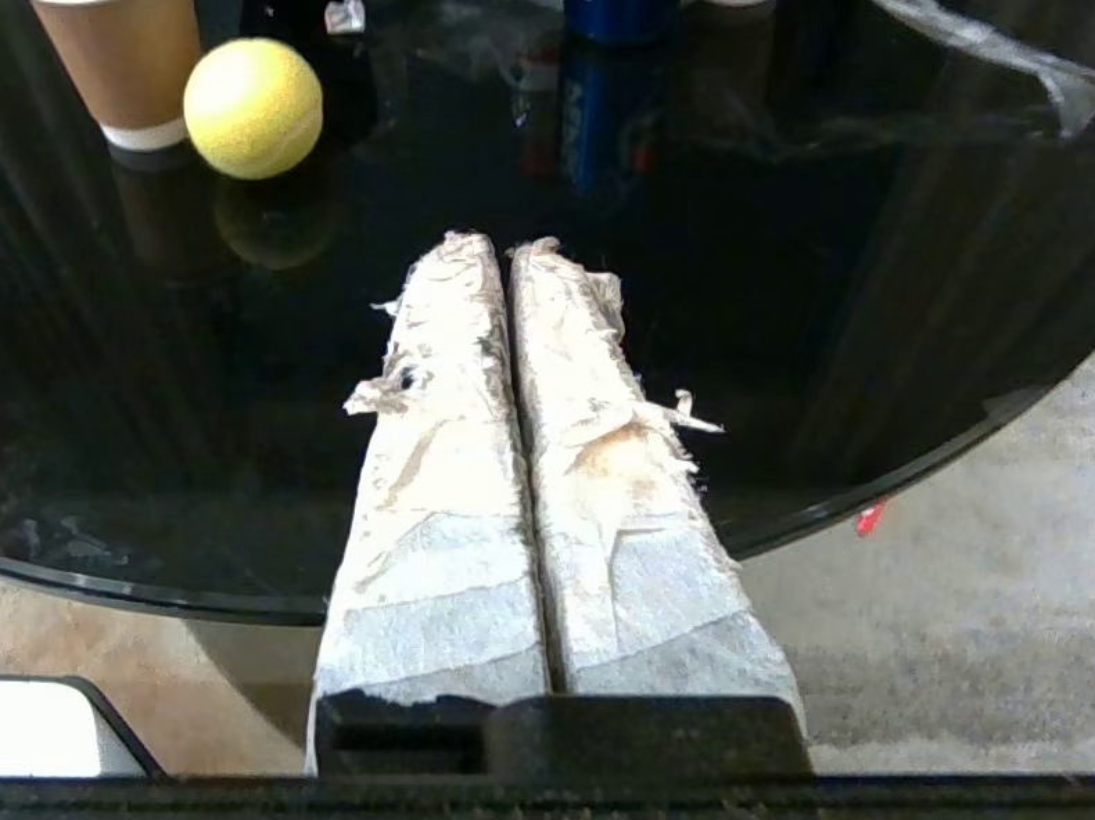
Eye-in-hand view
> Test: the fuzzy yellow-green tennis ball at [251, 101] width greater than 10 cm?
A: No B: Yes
A
